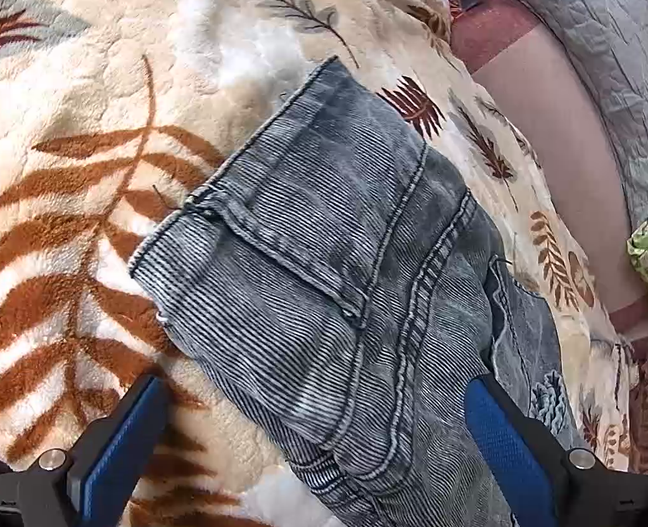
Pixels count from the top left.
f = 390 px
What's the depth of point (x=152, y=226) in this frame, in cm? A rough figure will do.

about 12 cm

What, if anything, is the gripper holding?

The gripper isn't holding anything; its jaws are open.

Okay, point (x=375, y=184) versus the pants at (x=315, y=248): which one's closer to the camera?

the pants at (x=315, y=248)

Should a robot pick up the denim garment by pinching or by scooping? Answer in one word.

Pinching

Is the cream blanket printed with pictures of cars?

No, with leaves.

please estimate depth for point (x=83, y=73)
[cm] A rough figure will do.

about 12 cm

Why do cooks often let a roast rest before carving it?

Resting helps the meat keep its juices when it is cut.

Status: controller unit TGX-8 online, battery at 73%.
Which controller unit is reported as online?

Unit TGX-8

